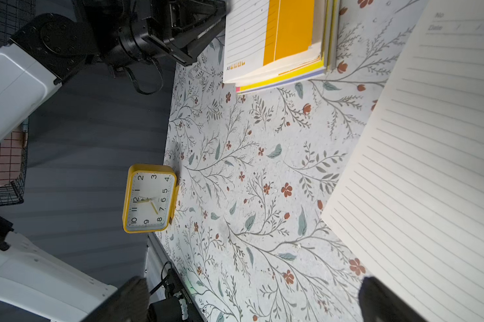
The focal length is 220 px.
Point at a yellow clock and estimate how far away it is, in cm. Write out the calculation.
Location: (150, 198)
Edges: (146, 232), (154, 165)
Apparent size = √((154 − 146)² + (232 − 165)²) = 67 px
Physical size ≈ 15.5 cm
Distance = focal length × physical size ÷ apparent size = 220 × 15.5 ÷ 67 = 50.9 cm
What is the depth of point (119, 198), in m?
0.619
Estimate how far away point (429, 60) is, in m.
0.172
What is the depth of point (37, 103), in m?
0.256
